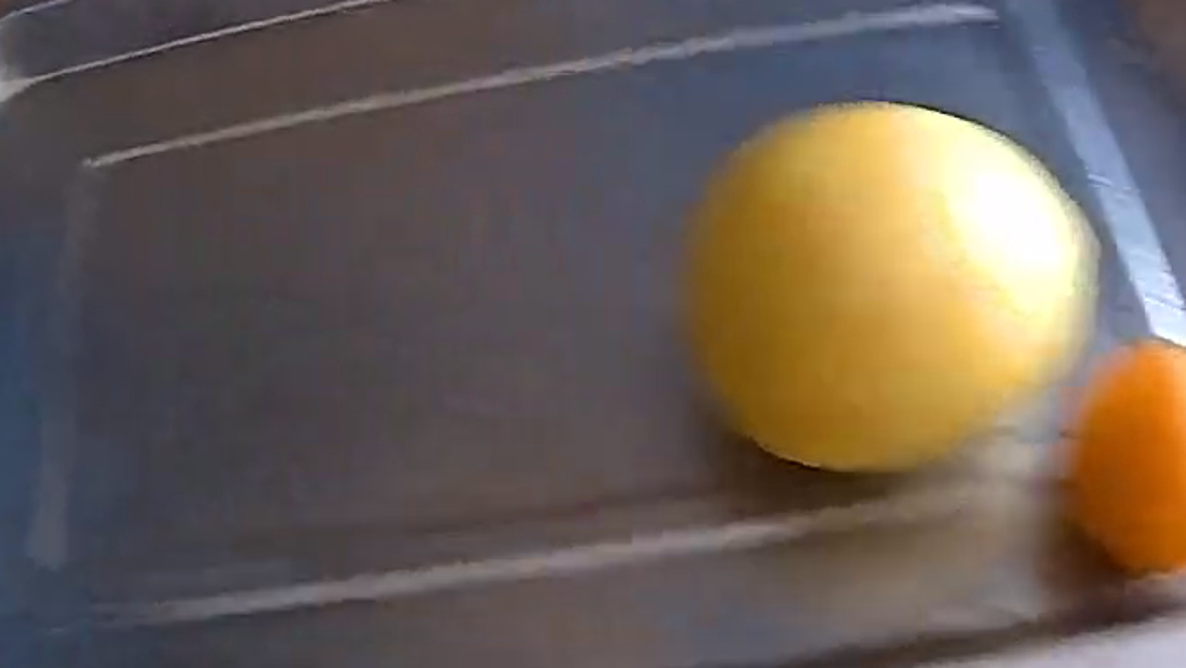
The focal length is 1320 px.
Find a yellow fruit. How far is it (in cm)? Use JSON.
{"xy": [893, 271], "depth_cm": 17.3}
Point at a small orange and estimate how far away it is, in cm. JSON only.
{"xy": [1179, 439], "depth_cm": 17.8}
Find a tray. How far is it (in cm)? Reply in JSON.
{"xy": [278, 455], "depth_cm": 23.7}
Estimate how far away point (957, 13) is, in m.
0.255
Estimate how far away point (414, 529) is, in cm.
22.3
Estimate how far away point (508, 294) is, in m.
0.243
